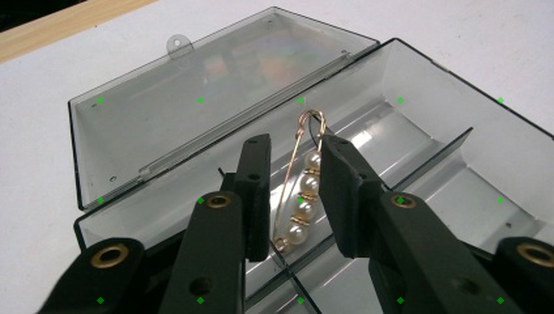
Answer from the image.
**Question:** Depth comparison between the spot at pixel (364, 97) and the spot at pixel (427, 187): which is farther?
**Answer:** spot at pixel (364, 97)

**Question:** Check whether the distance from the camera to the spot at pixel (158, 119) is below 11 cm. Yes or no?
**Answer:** no

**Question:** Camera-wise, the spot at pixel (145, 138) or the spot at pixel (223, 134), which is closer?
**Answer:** spot at pixel (223, 134)

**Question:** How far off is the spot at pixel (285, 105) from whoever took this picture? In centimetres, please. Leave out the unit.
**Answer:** 15.1

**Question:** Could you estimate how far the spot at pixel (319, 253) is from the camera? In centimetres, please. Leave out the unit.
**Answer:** 13.2

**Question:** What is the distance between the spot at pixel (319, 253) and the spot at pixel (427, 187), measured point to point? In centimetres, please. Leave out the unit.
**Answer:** 7.3

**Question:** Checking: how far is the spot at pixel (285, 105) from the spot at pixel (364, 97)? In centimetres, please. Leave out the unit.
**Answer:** 6.4

